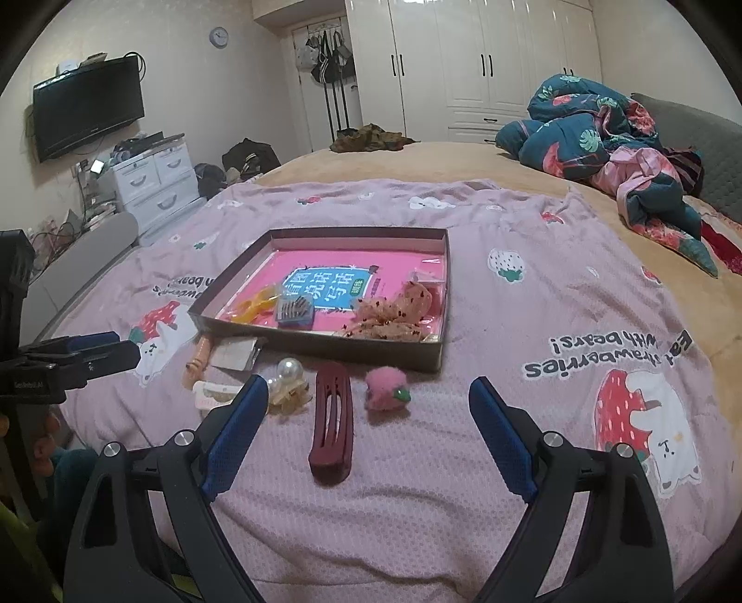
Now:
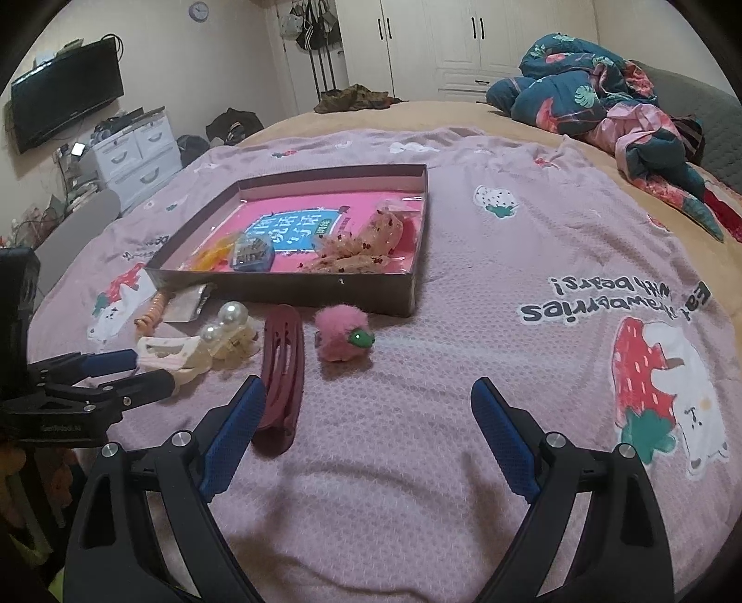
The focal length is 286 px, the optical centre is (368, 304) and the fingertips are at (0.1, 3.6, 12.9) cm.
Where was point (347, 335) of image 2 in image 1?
[392, 392]
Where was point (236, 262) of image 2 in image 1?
[280, 317]
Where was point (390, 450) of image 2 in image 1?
[426, 478]
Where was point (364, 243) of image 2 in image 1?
[400, 311]
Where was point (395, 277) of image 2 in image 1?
[428, 344]
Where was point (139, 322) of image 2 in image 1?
[190, 366]
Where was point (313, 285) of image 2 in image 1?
[357, 346]
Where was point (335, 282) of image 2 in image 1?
[377, 345]
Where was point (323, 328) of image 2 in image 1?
[373, 387]
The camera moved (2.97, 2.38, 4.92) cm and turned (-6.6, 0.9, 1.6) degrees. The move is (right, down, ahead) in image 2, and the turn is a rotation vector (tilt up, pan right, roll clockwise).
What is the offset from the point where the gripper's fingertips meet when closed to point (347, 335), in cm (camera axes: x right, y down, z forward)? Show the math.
Same point in image 1: (392, 392)
Lens distortion: small
Without the rotation = (392, 392) rotated by (6.6, -0.9, -1.6) degrees = (389, 356)
Disparity in x = 389 − 347 = 42 px
Pixels from centre = 389 − 368 = 21 px
Depth = (focal length × move right − pixels from centre × move ahead) ÷ disparity = (286 × 2.97 − 21 × 4.92) ÷ 42 = (849.42 − 103.32) ÷ 42 = 746.1 ÷ 42 = 17.8 cm
Right of the camera = (x − centre x) × depth ÷ focal length = (347 − 368) × 17.8 ÷ 286 = -1.3 cm
Down from the camera = (y − centre y) × depth ÷ focal length = (335 − 304) × 17.8 ÷ 286 = 1.9 cm
Offset = (right, down, depth) − fingertips = (-1.3, 1.9, 17.8) − (0.1, 3.6, 12.9) = (-1.4, -1.7, 4.9) cm
If I closed now, would that point be between the fingertips? no
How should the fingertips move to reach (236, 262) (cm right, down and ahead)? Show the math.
Same point in image 1: (280, 317)
Lens distortion: too large to triangulate
Depth ≈ 27.0 cm
Right of the camera ≈ -13.7 cm
Down from the camera ≈ -4.3 cm
Offset = (right, down, depth) − fingertips = (-13.7, -4.3, 27.0) − (0.1, 3.6, 12.9) = (-13.8, -7.9, 14.1) cm
If I closed now, would that point be between the fingertips? no
